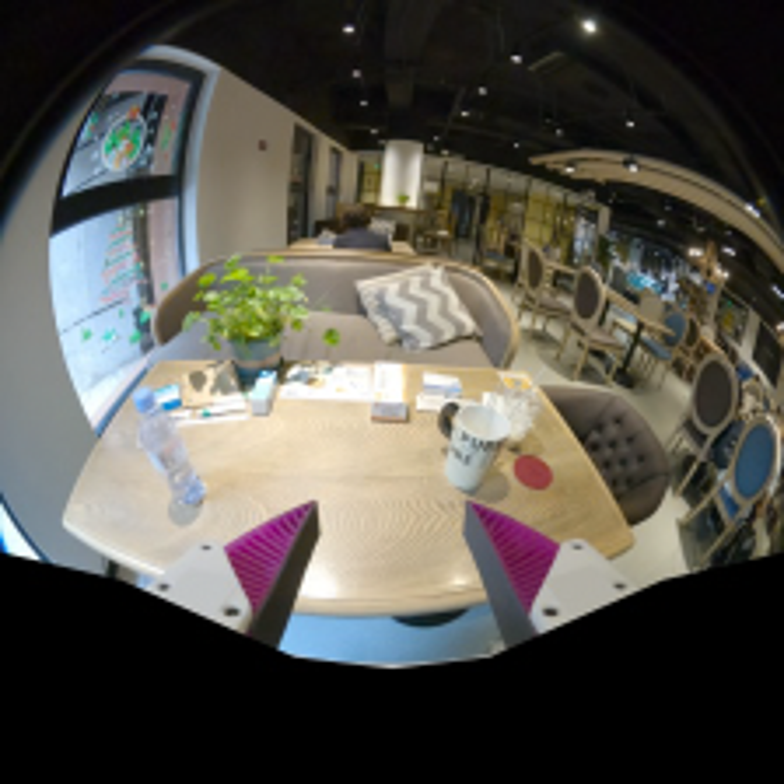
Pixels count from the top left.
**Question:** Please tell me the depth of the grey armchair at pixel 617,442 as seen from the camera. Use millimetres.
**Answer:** That's 855 mm.

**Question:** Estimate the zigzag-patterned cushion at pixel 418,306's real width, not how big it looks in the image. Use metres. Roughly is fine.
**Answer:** Close to 0.46 m.

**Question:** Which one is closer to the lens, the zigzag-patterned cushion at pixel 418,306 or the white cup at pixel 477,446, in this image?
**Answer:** The white cup is closer to the camera.

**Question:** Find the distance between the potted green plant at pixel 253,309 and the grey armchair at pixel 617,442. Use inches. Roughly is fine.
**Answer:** I'd say 47 in.

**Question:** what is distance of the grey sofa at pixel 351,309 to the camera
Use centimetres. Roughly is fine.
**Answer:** It's roughly 165 cm from the lens.

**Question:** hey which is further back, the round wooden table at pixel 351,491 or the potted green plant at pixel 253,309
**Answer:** I'd go with the potted green plant.

